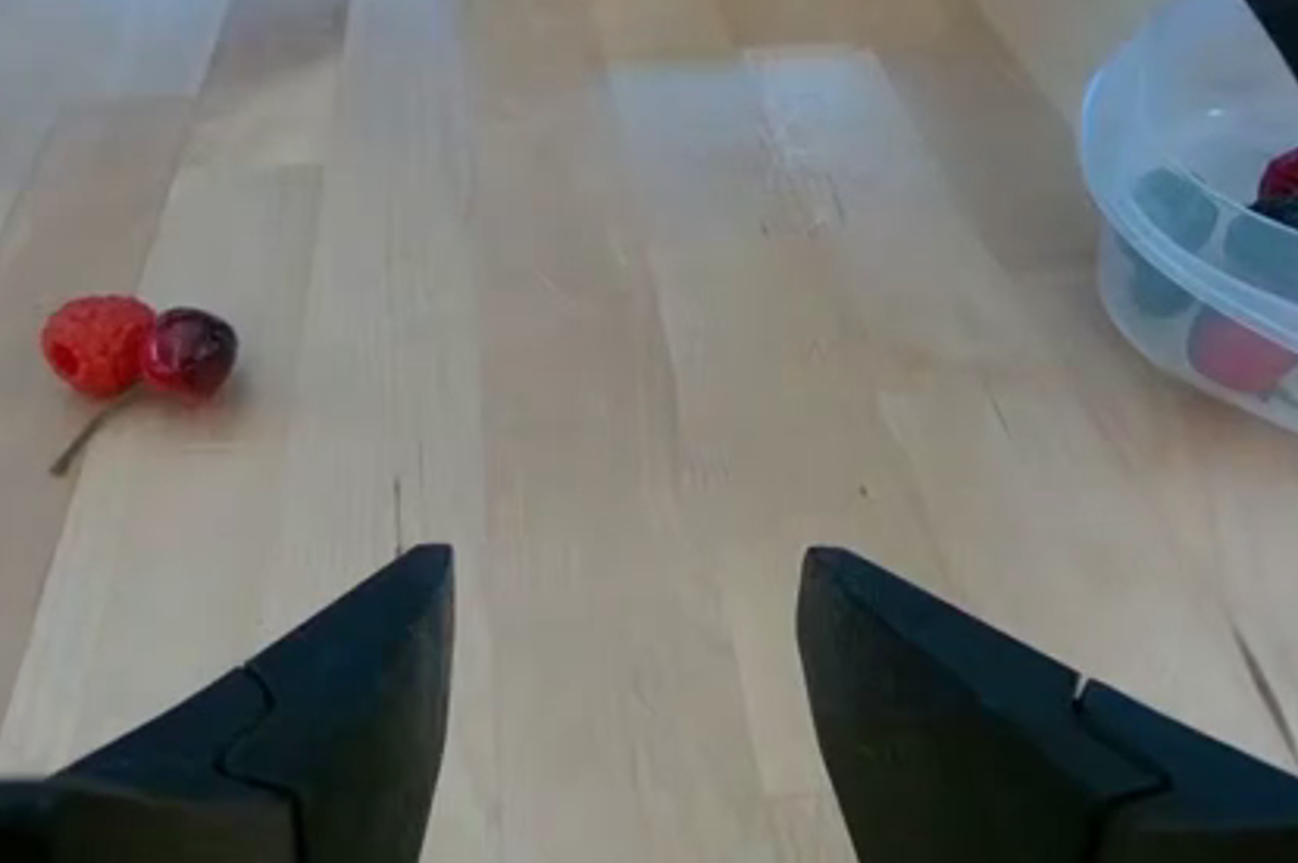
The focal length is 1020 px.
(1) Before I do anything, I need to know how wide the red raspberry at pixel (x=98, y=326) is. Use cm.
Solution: 2.3 cm
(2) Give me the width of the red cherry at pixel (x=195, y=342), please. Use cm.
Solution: 2.0 cm
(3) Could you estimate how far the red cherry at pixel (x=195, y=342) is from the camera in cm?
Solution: 23.6 cm
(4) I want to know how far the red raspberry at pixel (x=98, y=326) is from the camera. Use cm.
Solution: 23.9 cm
